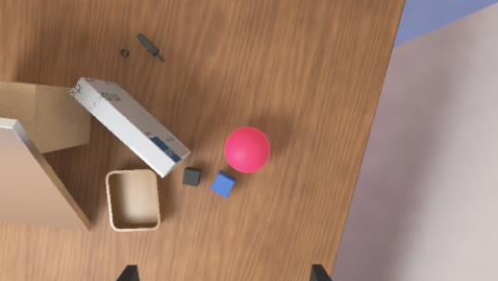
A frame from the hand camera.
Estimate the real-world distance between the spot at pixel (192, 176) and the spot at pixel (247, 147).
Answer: 4 inches
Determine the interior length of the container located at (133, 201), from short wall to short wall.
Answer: 3 inches
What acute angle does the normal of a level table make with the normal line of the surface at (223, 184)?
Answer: 1 deg
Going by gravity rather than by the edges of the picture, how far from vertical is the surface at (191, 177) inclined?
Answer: 89 deg
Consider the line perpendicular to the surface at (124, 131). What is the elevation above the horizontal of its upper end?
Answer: 90 deg
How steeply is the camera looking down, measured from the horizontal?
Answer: 85 deg
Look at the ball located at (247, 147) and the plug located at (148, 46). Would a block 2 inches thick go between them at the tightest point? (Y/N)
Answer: Y
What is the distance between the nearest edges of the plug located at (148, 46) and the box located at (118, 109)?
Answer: 2 inches
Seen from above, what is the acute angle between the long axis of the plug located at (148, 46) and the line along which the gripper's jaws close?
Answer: 46 deg
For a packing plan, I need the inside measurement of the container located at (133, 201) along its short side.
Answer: 2 inches
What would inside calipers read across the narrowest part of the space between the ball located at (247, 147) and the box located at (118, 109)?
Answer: 2 inches
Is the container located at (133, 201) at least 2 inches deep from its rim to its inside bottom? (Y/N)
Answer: N
